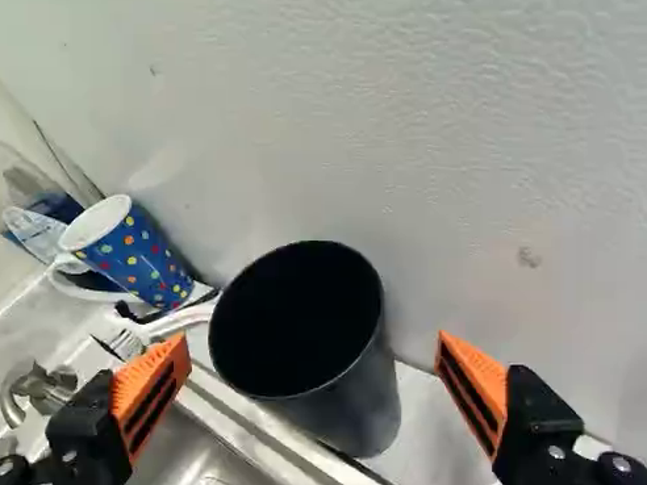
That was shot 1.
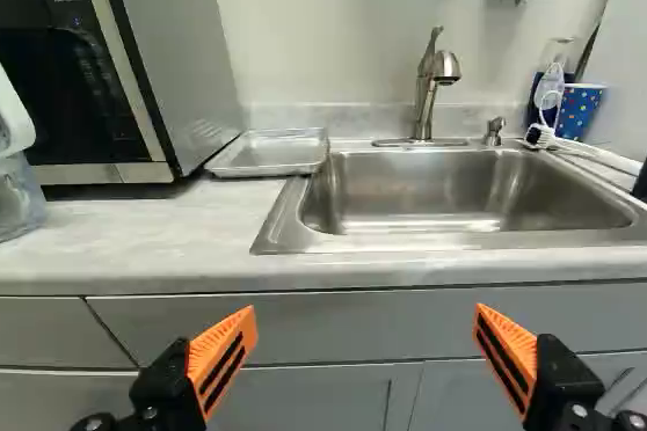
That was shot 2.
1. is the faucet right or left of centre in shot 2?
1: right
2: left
1: right
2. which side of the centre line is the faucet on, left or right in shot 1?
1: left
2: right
1: left
